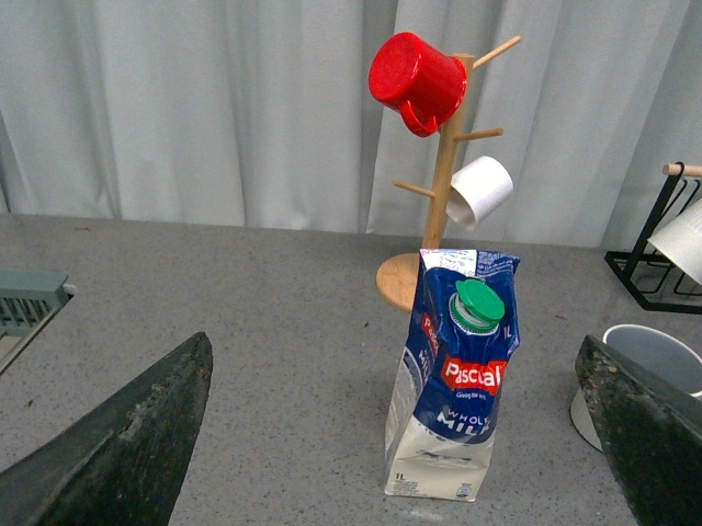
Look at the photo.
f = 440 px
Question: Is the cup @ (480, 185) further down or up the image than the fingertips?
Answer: up

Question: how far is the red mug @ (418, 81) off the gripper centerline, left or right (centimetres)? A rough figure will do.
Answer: right: 5 centimetres

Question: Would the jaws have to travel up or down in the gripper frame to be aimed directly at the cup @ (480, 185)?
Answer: down

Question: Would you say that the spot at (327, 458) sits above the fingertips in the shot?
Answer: no

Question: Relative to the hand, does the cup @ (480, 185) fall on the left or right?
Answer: right

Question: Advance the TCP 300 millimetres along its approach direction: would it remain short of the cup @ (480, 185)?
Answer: yes

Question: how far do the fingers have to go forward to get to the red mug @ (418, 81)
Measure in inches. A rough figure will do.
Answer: 13 inches

